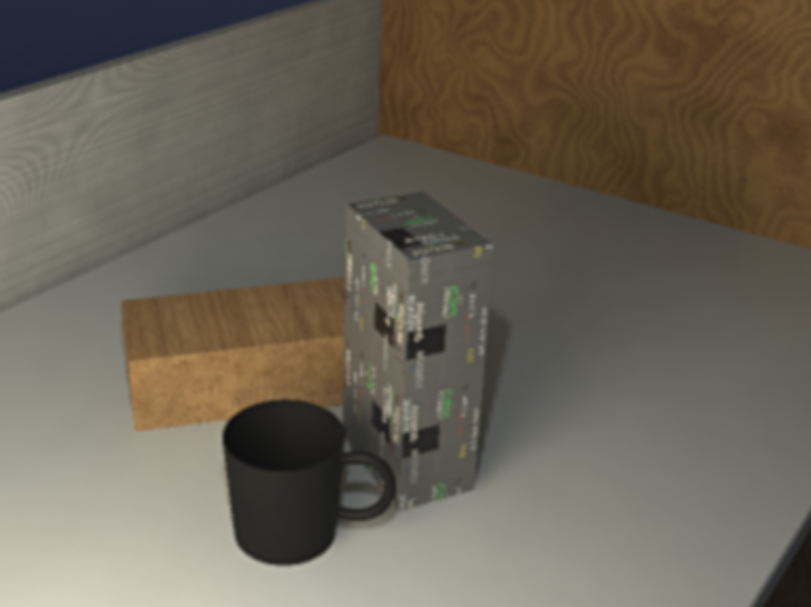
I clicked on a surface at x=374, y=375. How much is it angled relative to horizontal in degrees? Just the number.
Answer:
90
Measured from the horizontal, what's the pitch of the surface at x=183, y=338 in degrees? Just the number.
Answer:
0
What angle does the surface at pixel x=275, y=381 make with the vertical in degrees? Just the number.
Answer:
0
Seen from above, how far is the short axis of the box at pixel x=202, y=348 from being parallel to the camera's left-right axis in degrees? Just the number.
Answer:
72
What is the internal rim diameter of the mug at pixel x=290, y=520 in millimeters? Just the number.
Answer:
91
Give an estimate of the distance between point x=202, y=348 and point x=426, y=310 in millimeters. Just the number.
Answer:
247
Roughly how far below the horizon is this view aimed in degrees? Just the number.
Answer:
29
